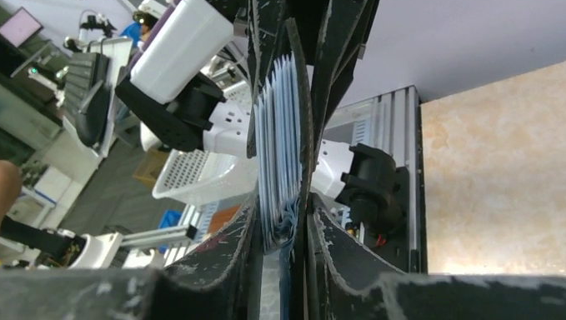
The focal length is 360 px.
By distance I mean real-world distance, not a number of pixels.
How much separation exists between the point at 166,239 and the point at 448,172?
635 mm

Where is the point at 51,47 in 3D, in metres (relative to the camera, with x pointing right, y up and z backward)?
(-2.082, 1.010, -3.261)

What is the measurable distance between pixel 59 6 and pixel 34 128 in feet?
6.613

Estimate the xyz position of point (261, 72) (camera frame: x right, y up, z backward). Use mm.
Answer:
(-9, 39, -159)

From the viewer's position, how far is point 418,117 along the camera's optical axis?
2.226 ft

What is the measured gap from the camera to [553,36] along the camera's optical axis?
0.580 m

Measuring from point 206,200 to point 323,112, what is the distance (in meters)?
0.733

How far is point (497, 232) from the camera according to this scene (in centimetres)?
46.4

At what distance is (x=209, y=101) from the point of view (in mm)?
475

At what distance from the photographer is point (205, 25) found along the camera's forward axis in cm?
32.8

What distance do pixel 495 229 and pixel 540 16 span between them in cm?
36.9

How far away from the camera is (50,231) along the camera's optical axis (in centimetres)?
92.1

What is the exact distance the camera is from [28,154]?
15.149ft

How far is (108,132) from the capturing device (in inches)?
21.24

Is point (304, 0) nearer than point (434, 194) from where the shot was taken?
Yes

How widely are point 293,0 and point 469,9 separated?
53.8 cm

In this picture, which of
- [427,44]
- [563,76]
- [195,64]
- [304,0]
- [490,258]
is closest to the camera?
[304,0]

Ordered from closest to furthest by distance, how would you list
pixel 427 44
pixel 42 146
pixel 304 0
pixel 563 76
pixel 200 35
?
1. pixel 304 0
2. pixel 200 35
3. pixel 563 76
4. pixel 427 44
5. pixel 42 146

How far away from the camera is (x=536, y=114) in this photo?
1.744 ft

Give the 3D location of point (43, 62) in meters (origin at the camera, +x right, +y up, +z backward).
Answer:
(-2.102, 0.856, -3.196)

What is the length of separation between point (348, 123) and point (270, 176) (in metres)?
0.681

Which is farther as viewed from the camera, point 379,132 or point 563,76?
point 379,132

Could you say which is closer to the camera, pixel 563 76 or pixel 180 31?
pixel 180 31
